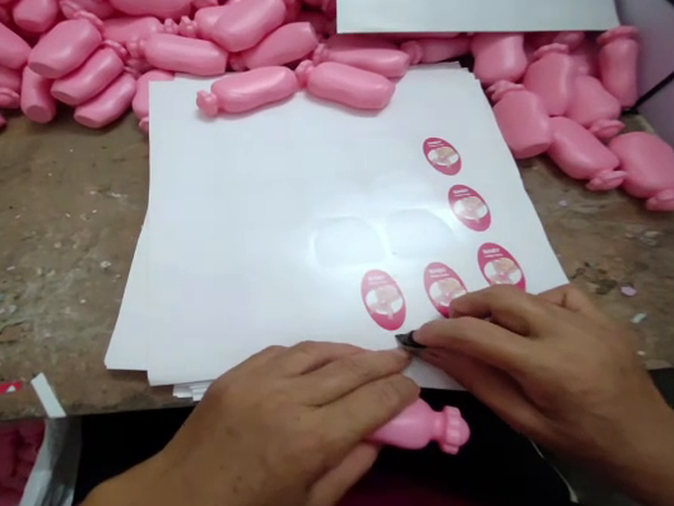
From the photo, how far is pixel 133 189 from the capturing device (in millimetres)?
305

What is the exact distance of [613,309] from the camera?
287mm

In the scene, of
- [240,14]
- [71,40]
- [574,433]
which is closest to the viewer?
[574,433]

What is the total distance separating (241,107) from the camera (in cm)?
30.7

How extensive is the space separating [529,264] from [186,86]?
1.081 feet

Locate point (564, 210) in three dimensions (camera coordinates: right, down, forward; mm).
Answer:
(170, -44, 322)

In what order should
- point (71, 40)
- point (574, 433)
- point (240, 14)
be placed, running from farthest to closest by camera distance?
point (240, 14)
point (71, 40)
point (574, 433)

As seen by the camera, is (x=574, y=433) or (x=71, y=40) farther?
(x=71, y=40)

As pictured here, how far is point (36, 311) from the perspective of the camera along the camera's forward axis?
255 mm

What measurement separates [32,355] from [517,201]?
0.356 meters

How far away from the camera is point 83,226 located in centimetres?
28.6

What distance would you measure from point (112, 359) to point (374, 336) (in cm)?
15.6

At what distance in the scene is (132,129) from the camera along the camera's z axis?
33.2 cm

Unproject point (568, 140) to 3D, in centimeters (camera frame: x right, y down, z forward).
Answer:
(18.1, -11.8, 32.9)

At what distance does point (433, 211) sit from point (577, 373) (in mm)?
149

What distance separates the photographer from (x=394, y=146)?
310 mm

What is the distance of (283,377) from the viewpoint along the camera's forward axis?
0.184 metres

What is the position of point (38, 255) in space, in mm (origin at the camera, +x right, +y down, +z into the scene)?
(-223, 3, 274)

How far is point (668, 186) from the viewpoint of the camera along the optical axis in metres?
0.317

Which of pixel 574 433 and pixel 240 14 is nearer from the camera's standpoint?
pixel 574 433

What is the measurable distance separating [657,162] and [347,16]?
28.8 centimetres

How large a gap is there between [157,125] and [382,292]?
24.9 cm
